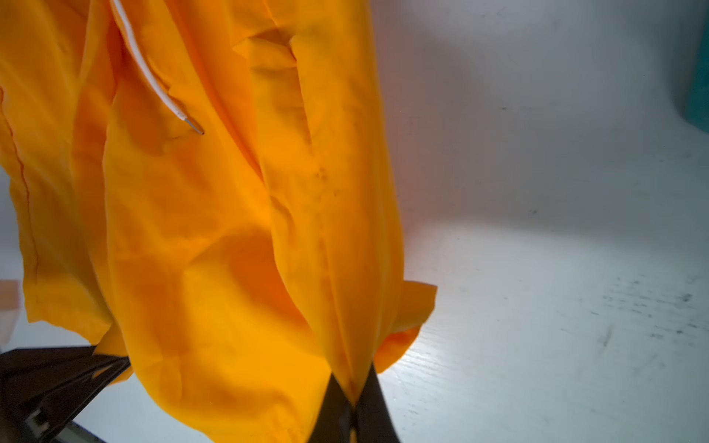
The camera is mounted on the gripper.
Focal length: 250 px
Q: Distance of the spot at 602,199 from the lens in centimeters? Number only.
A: 14.3
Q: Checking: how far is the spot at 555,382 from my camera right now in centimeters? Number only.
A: 15.7
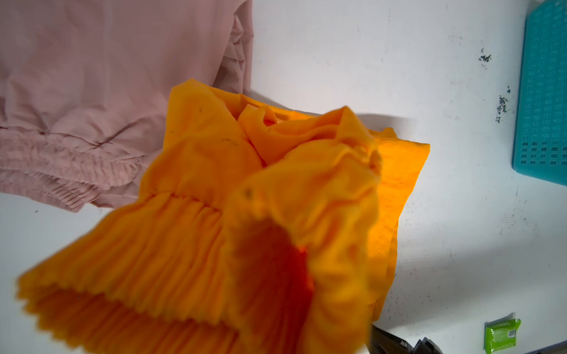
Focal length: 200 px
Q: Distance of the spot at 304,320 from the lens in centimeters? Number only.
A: 8.0
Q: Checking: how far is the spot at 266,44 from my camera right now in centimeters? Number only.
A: 26.7
